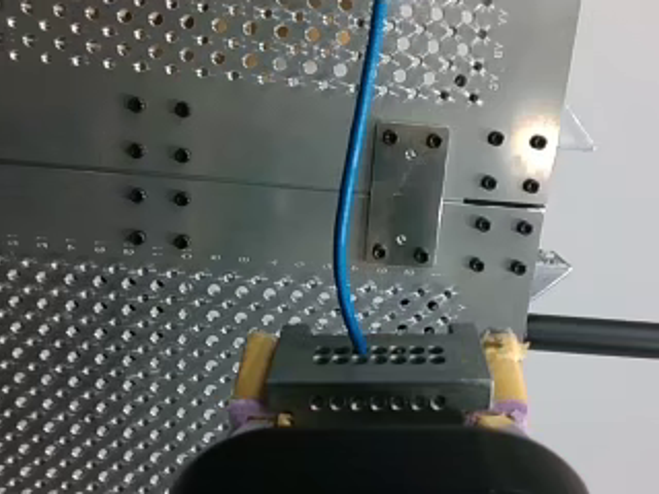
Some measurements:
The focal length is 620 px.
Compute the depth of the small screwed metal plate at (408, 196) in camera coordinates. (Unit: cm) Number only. 42.7
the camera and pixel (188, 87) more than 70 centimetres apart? No
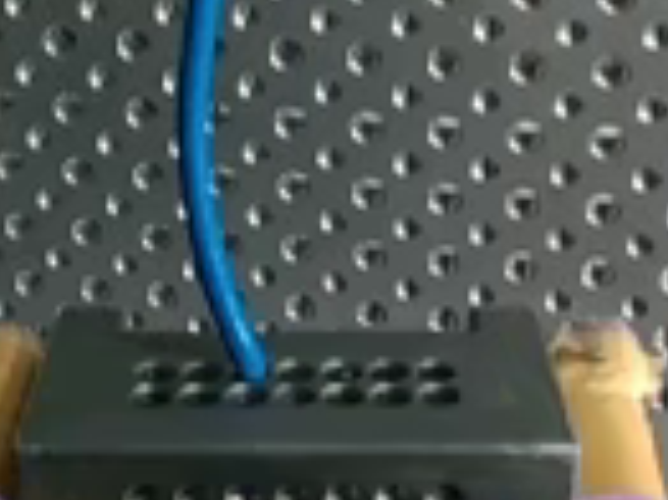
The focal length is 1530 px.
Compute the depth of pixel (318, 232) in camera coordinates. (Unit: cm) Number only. 41.2
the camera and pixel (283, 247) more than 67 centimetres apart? No
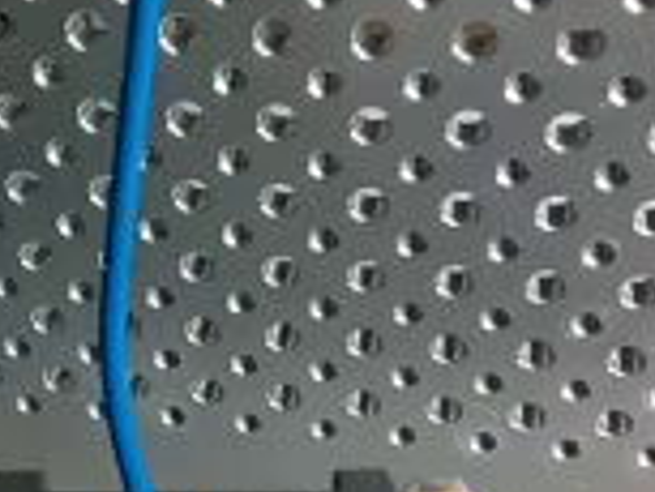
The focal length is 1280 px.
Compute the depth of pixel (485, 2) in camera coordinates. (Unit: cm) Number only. 26.1
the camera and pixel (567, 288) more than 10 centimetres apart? Yes
